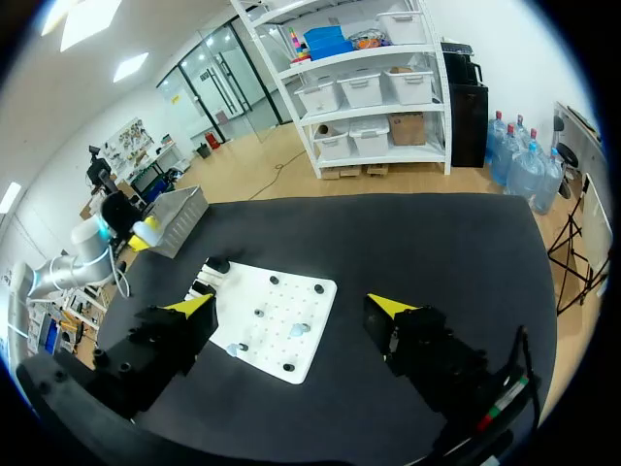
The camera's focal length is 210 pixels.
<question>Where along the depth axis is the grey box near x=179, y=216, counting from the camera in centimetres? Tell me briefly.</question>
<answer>51.9 cm or so.</answer>
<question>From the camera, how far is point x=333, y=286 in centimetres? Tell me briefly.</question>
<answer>It's about 28.6 cm away.</answer>
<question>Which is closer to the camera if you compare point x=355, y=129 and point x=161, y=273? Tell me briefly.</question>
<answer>Pretty sure it's point x=161, y=273.</answer>
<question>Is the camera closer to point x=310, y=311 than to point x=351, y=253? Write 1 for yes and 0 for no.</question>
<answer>1</answer>
